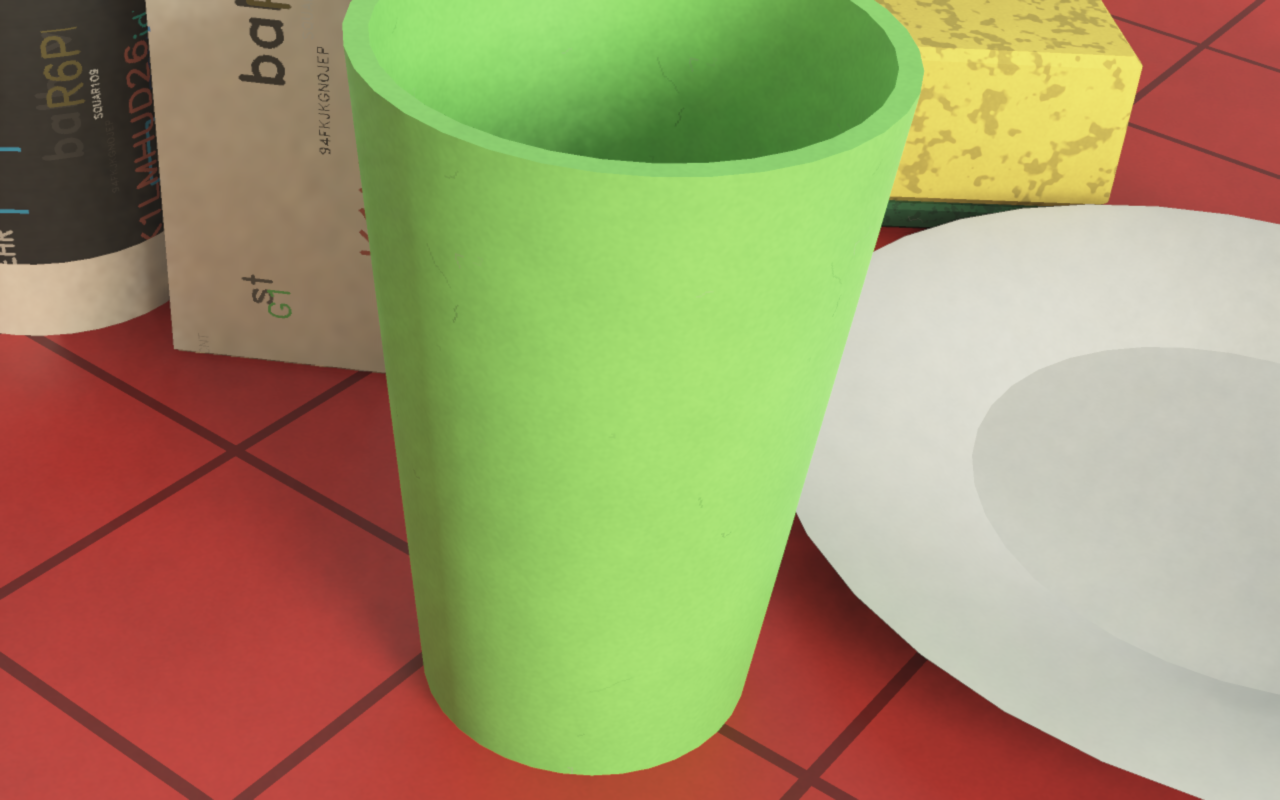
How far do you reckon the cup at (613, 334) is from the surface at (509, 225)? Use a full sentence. Measured point to point, the cup at (613, 334) and the surface at (509, 225) are 1.7cm apart.
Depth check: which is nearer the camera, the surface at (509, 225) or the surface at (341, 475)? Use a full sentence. Of the surface at (341, 475) and the surface at (509, 225), the one nearer the lens is the surface at (509, 225).
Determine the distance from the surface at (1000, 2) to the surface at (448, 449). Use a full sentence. Between the surface at (1000, 2) and the surface at (448, 449), the distance is 21.1cm.
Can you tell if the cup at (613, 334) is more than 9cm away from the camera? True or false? True
